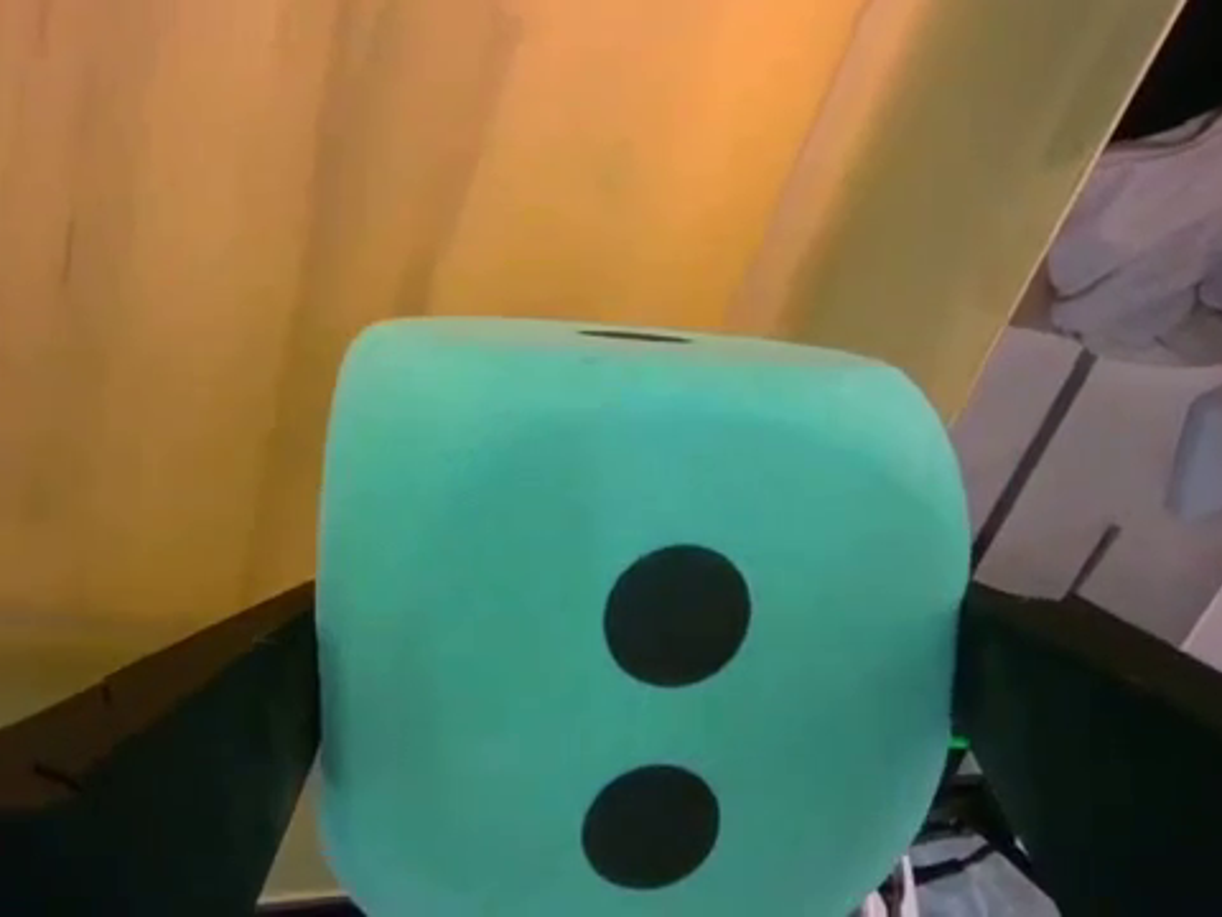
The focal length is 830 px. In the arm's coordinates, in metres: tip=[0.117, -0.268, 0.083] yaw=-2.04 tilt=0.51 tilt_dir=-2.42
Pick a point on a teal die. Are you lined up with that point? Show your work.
Teal die: at (642, 564)
Where the gripper would land: (643, 609)
Gap right in the picture ≈ -0.008 m
Gap up in the picture ≈ 0.017 m
Picture right, in the arm's axes = (cos(yaw), sin(yaw)) = (cos(-2.04), sin(-2.04)) = (-0.452, -0.892)
Picture up, in the arm's axes = (-sin(yaw), cos(yaw)) = (0.892, -0.452)
Move = gap right · picture right + gap up · picture up = -0.008 · (-0.452, -0.892) + 0.017 · (0.892, -0.452) = (0.019, -0.001) m
Target = tip + move = (0.117, -0.268) + (0.019, -0.001) = (0.136, -0.269) m
Distance to move = √(0.019² + (-0.001)²) = 0.019 m
Lined up (within 0.02 m)? 0.019 < 0.02, so yes
